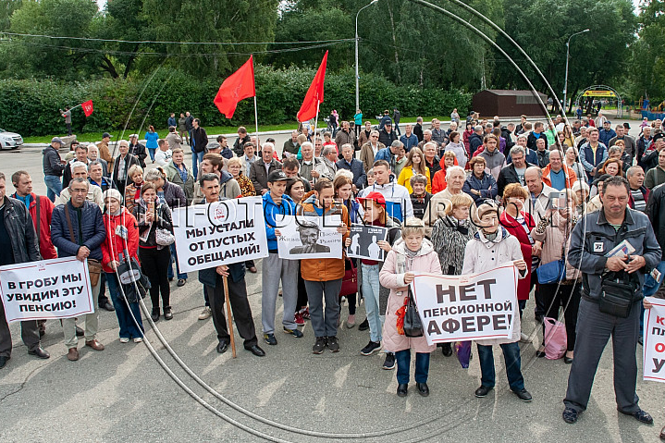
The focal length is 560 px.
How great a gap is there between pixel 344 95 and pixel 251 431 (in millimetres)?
33665

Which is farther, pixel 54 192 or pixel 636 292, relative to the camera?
pixel 54 192

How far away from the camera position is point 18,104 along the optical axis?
36399 millimetres

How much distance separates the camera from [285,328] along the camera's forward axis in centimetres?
640

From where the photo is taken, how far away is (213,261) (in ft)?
18.6

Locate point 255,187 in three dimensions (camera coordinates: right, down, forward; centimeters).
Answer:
(-127, -57, 929)

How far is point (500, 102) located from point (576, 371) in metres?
41.9

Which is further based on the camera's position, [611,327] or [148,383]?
[148,383]

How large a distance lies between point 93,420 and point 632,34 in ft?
210

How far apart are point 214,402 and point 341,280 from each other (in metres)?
1.83

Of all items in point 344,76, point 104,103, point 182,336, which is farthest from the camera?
point 344,76

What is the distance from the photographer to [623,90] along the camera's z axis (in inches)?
2645

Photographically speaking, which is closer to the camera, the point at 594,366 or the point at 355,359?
the point at 594,366

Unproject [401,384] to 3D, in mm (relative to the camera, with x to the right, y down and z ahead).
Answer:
(611, 1430, 4920)

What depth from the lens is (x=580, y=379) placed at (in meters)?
4.45

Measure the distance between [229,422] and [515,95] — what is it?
145ft

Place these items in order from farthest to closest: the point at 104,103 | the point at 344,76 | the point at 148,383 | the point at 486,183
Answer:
the point at 344,76 → the point at 104,103 → the point at 486,183 → the point at 148,383

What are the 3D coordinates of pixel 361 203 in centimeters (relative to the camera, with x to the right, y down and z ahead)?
(31, -20, 609)

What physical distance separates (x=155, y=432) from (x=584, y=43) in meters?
49.8

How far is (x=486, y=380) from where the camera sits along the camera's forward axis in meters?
4.84

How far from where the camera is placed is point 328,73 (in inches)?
1552

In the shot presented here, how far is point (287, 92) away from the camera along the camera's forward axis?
35.2 metres

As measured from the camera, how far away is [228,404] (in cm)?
482
